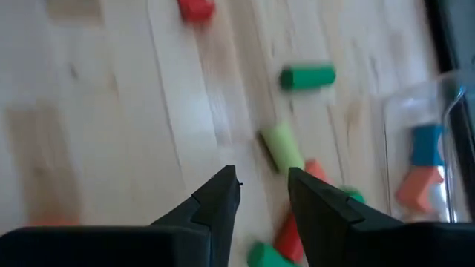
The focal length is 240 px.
TCP to the light-green cylinder at column 282, row 147 along tool axis ... 14.5 centimeters
side offset the light-green cylinder at column 282, row 147 ... 3.4 centimeters right
